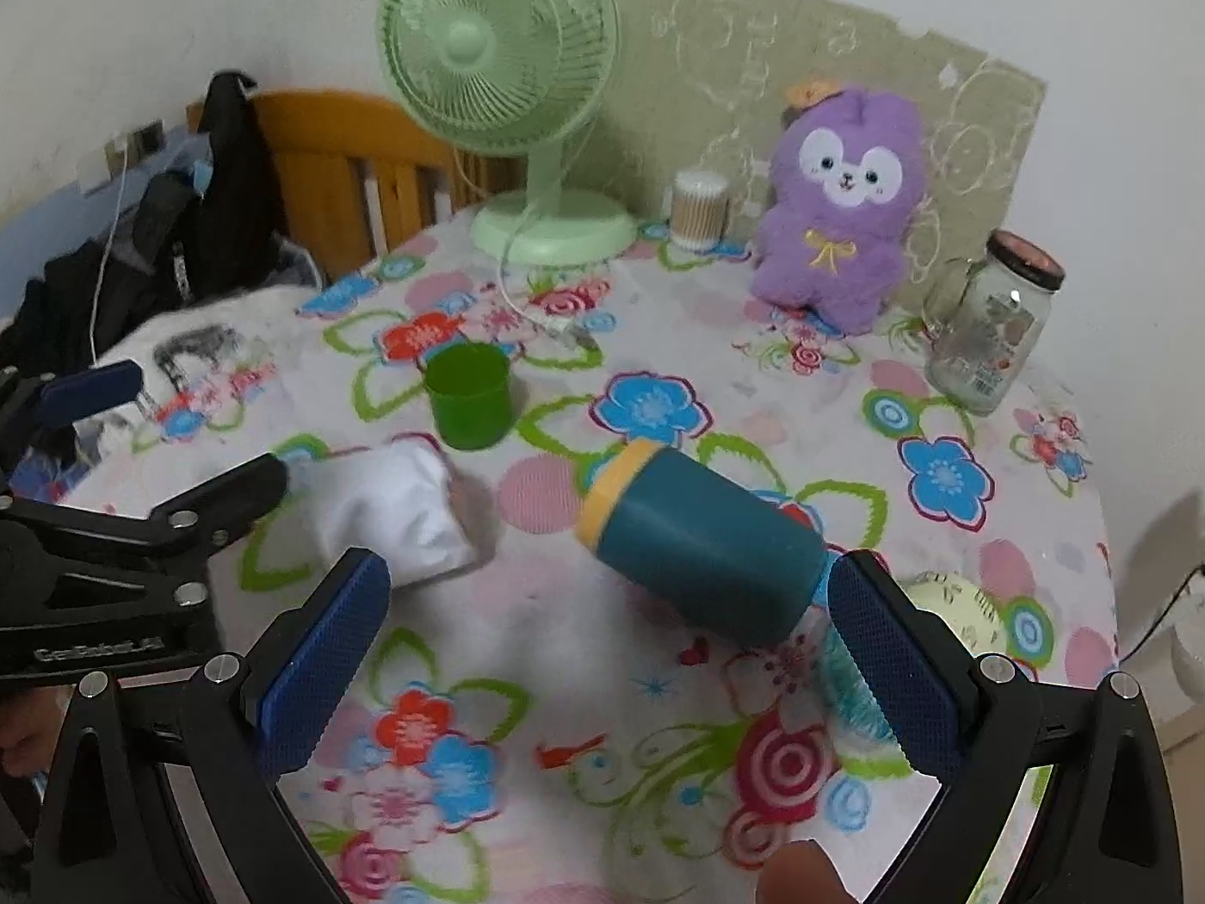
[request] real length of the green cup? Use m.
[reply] 0.066 m
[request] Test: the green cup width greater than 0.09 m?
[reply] No
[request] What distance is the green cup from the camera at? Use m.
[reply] 0.320 m
